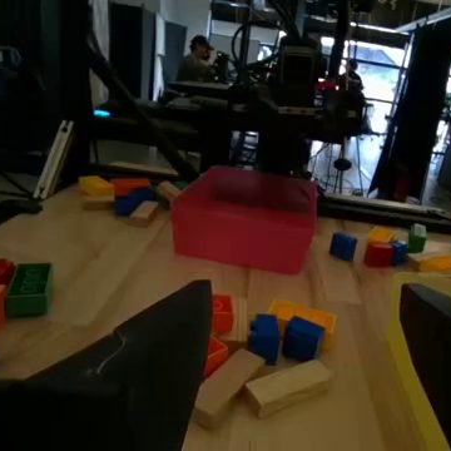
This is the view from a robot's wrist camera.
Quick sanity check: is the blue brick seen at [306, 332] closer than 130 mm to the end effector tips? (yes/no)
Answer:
no
